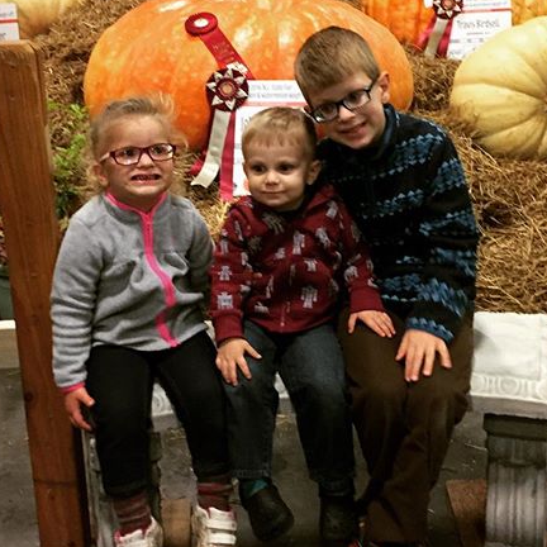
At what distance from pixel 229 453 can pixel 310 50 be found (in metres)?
0.76

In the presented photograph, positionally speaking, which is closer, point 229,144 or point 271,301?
point 271,301

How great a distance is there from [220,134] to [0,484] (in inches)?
43.6

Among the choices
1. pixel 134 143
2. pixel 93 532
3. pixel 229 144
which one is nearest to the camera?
pixel 134 143

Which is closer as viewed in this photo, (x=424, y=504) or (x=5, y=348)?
(x=424, y=504)

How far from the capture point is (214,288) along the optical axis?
163cm

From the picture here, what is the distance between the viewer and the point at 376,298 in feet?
5.42

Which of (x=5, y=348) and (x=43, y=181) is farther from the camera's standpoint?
(x=5, y=348)

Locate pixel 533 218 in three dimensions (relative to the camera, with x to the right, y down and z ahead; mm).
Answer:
(782, -165, 2566)

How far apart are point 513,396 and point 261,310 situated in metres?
0.50

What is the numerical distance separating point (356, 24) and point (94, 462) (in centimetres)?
164

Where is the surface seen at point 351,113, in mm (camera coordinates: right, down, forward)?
(143, -294, 1567)

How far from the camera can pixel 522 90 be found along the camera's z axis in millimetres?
2669

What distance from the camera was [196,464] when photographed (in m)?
1.62

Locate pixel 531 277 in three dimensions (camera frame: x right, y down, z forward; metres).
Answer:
(0.73, 0.01, 2.41)

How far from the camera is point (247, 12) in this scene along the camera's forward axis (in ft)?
8.49

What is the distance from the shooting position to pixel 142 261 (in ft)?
5.17

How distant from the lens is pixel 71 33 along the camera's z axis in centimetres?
322

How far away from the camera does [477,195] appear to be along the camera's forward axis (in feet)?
8.45

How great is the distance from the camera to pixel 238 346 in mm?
1594

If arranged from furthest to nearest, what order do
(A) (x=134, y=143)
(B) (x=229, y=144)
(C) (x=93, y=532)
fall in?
(B) (x=229, y=144), (C) (x=93, y=532), (A) (x=134, y=143)

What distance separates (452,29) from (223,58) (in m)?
1.18

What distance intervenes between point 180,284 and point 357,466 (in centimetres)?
83
